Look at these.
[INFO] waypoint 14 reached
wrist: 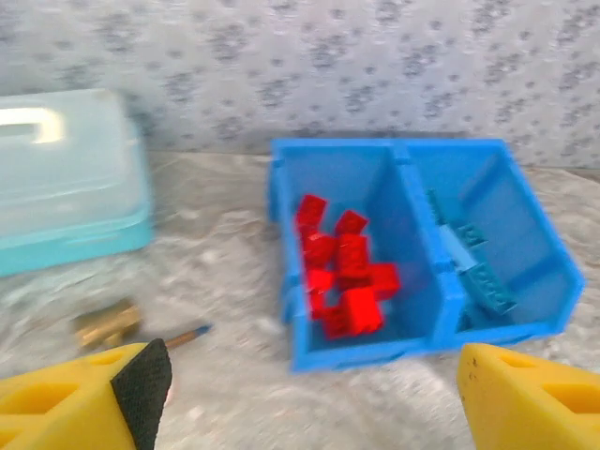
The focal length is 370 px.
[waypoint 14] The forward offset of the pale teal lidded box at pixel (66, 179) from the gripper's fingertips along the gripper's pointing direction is 24.3 cm.
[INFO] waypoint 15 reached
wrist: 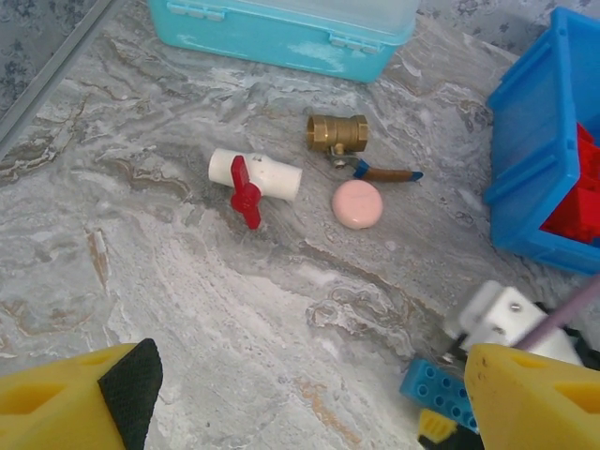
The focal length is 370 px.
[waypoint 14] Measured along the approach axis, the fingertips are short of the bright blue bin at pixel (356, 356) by 19.7 cm.
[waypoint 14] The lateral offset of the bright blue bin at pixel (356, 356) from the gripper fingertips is 4.7 cm to the right.
